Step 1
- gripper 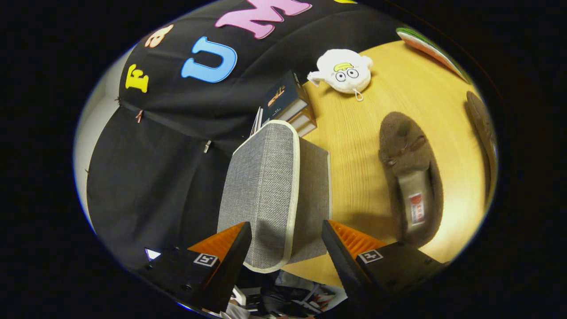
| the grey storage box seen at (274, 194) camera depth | 18 centimetres |
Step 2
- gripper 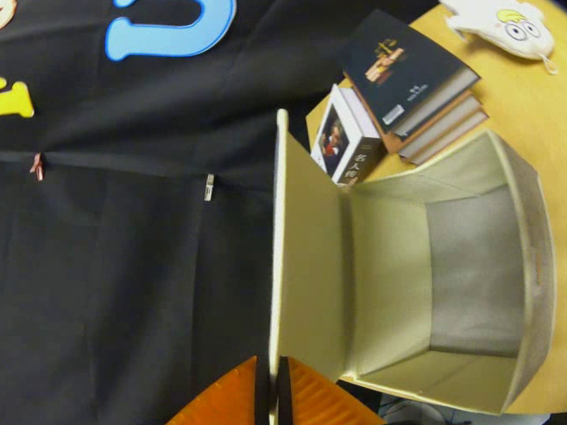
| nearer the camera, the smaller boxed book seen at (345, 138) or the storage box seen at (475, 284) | the storage box |
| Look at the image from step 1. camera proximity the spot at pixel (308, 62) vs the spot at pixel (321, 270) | the spot at pixel (321, 270) |
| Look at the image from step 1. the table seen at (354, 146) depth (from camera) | 31 centimetres |
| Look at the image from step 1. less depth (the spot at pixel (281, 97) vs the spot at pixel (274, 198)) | the spot at pixel (274, 198) |
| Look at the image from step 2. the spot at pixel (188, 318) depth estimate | 85 centimetres |
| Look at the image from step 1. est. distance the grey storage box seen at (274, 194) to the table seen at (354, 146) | 23 centimetres |
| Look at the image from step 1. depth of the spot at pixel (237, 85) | 67 centimetres |
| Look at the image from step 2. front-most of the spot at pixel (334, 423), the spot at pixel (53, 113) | the spot at pixel (334, 423) |
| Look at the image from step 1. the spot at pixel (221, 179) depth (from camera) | 105 centimetres |
